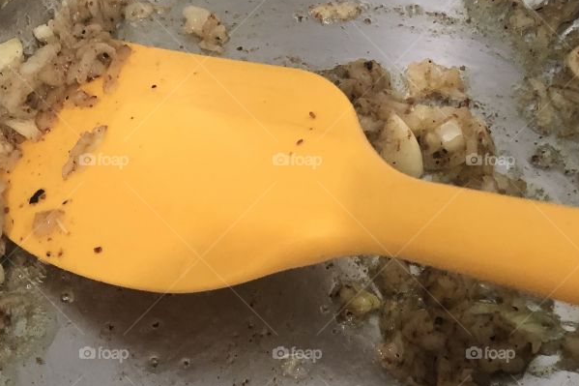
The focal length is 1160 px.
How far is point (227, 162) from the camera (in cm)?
24.5
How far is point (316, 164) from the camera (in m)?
0.237
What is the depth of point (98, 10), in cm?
27.8
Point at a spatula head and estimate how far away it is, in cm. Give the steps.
Pixel: (189, 174)
Opposite edges: (8, 204), (367, 145)
Apparent size = √((367 - 8)² + (204 - 145)²) = 364 px
Actual size ≈ 7.9 cm
Distance from the camera = focal length · actual size / apparent size = 1160 · 7.9 / 364 = 25.2 cm
